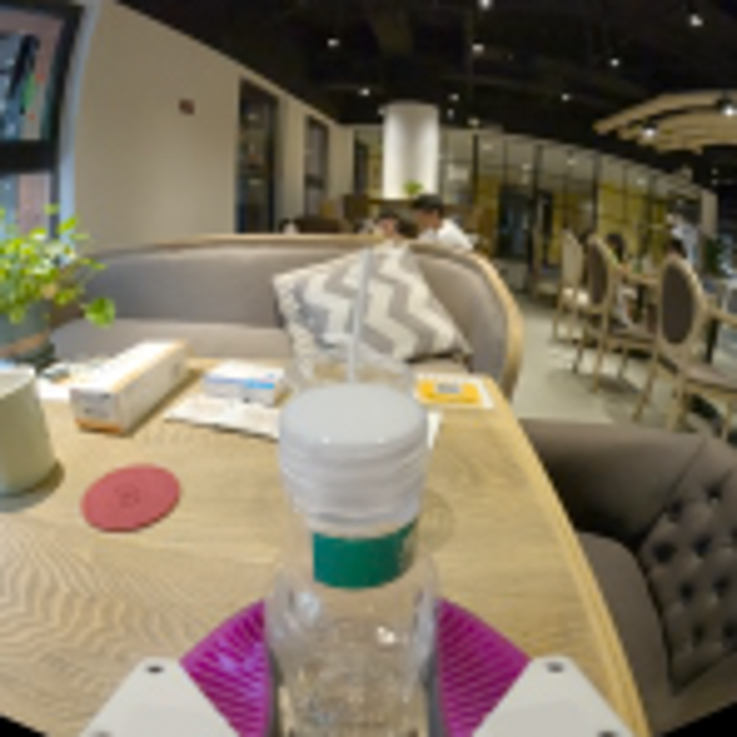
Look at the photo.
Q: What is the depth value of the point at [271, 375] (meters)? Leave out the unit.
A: 0.504
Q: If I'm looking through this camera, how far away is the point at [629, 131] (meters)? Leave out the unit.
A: 4.245
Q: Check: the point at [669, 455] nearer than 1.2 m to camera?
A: Yes
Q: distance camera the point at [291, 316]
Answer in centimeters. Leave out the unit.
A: 138.8
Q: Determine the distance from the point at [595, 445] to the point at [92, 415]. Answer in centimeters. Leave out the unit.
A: 73.9
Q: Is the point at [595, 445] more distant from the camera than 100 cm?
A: No
